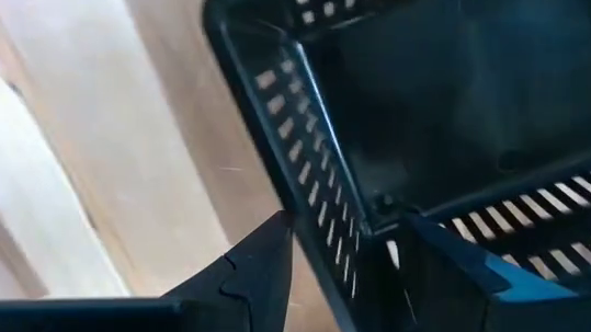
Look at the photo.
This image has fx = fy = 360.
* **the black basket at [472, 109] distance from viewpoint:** 5.4 inches
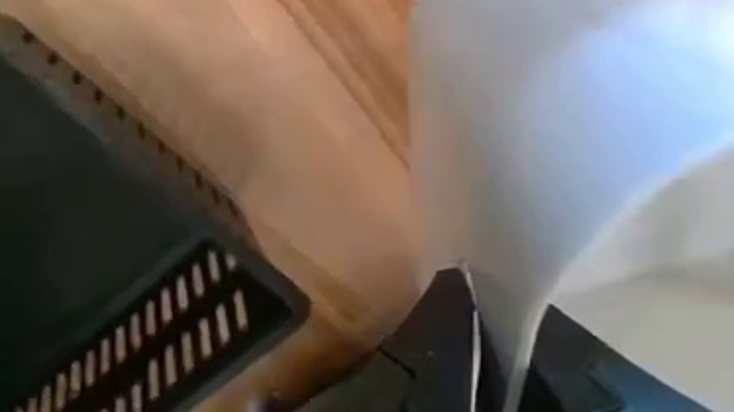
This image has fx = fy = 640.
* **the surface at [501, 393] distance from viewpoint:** 3.3 inches
